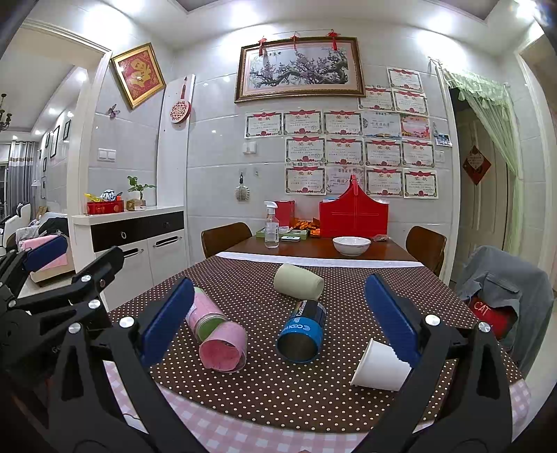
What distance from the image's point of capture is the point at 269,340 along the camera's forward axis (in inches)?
13.45

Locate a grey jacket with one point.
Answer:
(501, 289)

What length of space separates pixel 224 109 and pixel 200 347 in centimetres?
168.5

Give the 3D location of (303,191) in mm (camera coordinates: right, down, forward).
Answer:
(160, -160, 1462)

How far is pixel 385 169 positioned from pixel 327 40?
1138 millimetres

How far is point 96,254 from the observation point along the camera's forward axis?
83.8 centimetres

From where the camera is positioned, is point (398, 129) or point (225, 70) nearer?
point (398, 129)

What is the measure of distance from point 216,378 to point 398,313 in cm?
29.0

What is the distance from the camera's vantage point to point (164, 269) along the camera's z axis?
142.3 cm

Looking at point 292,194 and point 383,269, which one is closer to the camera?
point 383,269

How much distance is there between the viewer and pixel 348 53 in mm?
1250

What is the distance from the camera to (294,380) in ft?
0.793

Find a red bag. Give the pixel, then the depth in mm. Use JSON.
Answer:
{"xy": [353, 216], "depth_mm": 1199}

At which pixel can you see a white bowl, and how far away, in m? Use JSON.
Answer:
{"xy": [351, 246], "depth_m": 0.834}

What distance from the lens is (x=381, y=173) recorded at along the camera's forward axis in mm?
1325

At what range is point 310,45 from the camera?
1308mm

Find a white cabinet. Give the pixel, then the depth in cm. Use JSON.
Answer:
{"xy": [135, 240], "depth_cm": 116.0}

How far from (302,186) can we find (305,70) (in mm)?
899

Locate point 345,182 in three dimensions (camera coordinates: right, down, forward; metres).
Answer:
(0.439, -0.218, 1.389)

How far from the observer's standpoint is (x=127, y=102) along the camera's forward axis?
1.242 metres

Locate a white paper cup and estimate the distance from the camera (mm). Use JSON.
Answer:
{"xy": [379, 366], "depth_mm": 194}

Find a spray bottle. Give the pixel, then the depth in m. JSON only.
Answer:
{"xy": [271, 227], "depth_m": 1.021}

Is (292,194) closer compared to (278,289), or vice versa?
(278,289)
